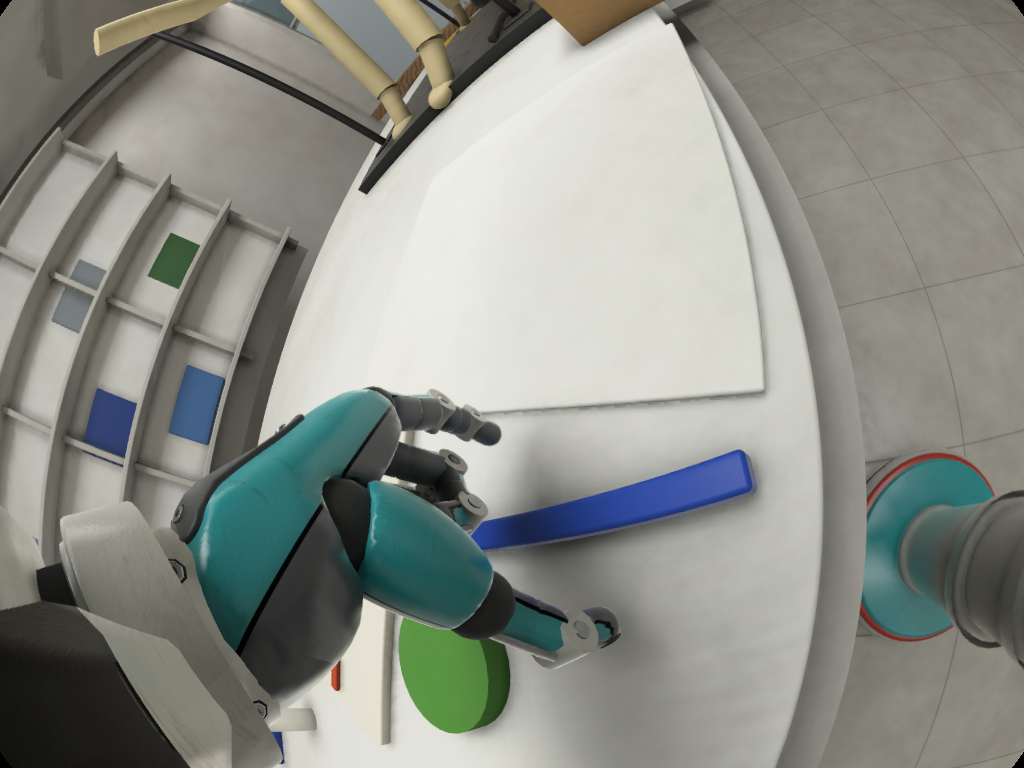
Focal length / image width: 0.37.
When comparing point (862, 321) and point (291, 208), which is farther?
point (291, 208)

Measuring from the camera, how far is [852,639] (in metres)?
0.08

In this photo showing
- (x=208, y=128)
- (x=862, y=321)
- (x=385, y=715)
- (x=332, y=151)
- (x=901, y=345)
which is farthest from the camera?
(x=332, y=151)

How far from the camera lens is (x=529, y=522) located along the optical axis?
0.418ft

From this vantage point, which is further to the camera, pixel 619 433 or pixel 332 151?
pixel 332 151

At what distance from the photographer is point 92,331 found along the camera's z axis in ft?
2.55

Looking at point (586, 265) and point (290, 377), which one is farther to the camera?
point (290, 377)

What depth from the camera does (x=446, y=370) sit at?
0.22 metres

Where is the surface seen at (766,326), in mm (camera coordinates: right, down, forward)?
(78, -18, 98)

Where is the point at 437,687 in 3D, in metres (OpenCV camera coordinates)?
(-0.033, 0.136, 0.130)

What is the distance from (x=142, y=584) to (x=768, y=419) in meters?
0.13

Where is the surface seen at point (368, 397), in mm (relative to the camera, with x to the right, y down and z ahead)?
(-32, 3, 79)

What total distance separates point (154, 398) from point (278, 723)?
1420 mm

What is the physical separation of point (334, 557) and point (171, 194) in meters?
1.99

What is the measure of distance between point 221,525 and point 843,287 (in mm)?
1164

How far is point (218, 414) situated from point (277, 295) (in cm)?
60.9

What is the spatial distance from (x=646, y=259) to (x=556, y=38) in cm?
39.4

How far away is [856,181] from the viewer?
69.2cm

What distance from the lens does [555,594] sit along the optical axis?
0.402 ft

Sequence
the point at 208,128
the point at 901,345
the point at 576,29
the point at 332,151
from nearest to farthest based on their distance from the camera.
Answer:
1. the point at 576,29
2. the point at 901,345
3. the point at 208,128
4. the point at 332,151

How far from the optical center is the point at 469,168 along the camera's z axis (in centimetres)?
30.9

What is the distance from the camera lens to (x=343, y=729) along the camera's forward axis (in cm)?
19.4

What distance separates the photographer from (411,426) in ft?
0.33
